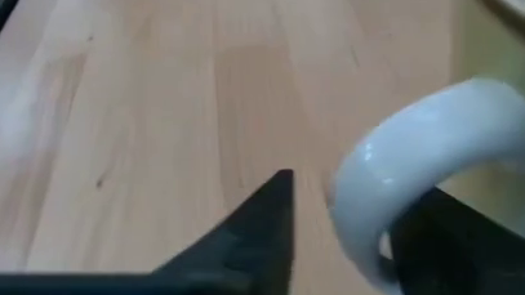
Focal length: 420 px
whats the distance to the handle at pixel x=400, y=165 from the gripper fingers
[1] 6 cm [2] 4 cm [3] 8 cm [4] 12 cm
2
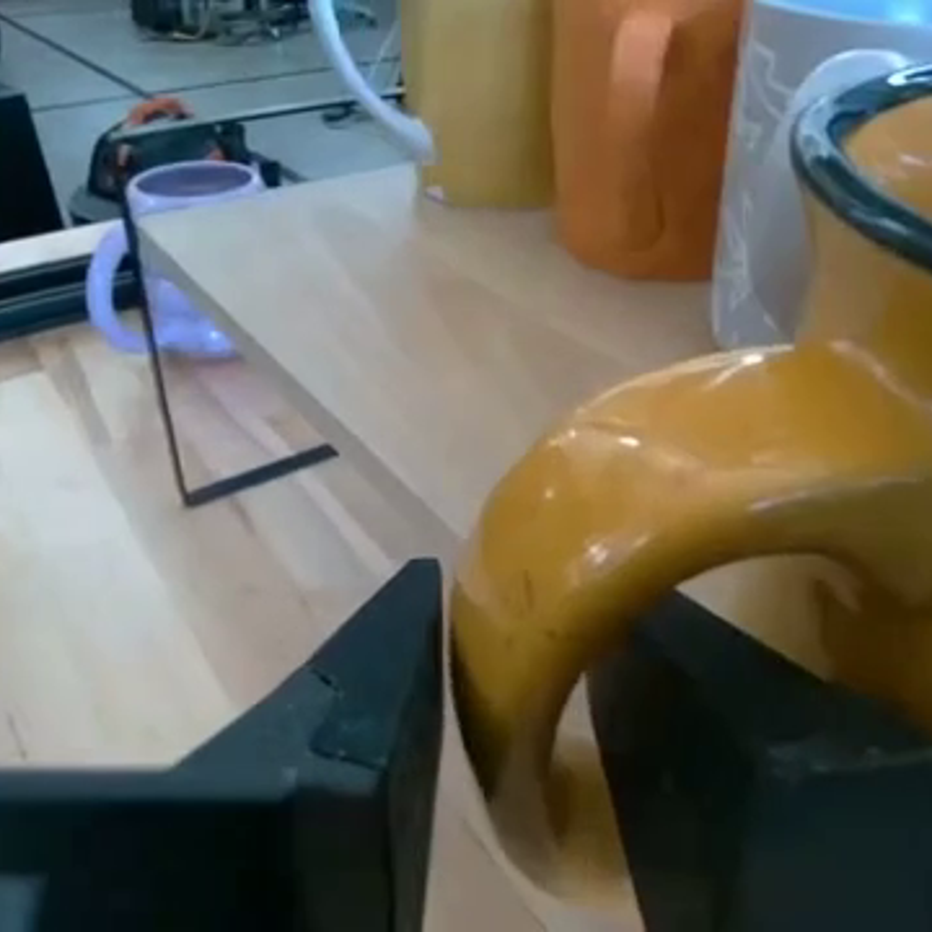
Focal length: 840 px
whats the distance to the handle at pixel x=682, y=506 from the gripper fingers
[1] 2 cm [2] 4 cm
2
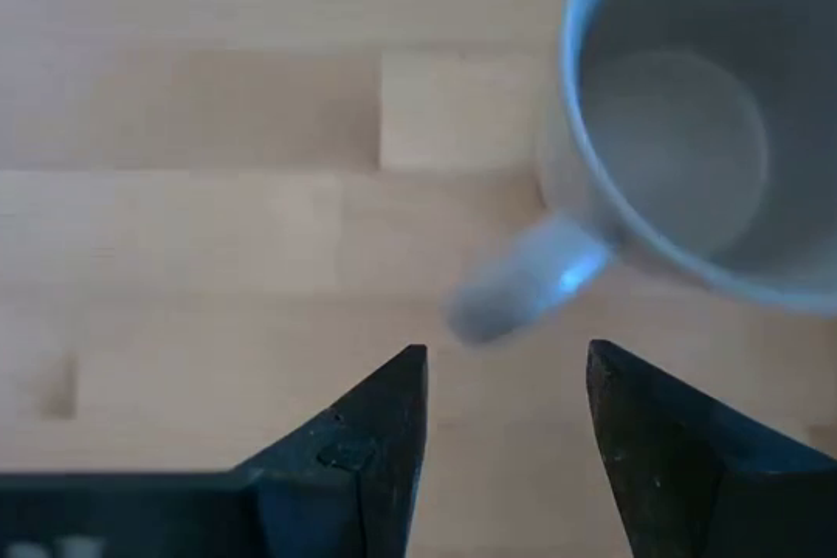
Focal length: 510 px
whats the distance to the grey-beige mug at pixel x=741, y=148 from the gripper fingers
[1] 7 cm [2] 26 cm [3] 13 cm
3
